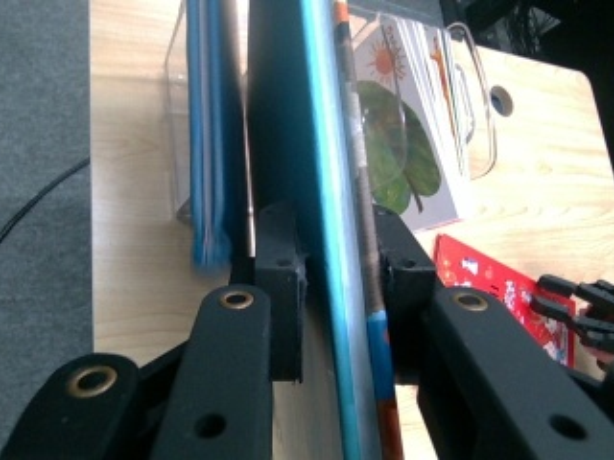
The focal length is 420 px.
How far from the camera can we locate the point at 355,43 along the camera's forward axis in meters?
0.383

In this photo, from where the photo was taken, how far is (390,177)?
1.158 ft

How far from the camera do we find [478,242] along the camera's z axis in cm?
53.8

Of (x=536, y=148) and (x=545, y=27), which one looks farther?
(x=545, y=27)

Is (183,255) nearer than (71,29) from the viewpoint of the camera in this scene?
Yes

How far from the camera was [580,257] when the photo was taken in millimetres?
634

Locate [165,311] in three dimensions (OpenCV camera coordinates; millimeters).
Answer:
(-118, 68, 341)

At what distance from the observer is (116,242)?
13.13 inches

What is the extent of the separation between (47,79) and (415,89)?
0.935 m

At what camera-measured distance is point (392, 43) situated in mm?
350

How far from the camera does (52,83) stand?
93.1cm

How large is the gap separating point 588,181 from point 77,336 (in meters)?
0.994

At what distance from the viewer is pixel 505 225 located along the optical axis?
1.871 feet

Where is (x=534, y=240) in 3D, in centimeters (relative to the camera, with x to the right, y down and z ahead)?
(31.4, 1.5, 59.2)

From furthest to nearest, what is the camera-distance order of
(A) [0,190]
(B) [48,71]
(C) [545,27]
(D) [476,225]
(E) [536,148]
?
(C) [545,27] > (B) [48,71] > (A) [0,190] > (E) [536,148] > (D) [476,225]

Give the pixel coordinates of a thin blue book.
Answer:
[210, 142]

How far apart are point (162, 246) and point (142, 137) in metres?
0.100

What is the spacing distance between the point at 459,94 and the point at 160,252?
11.49 inches
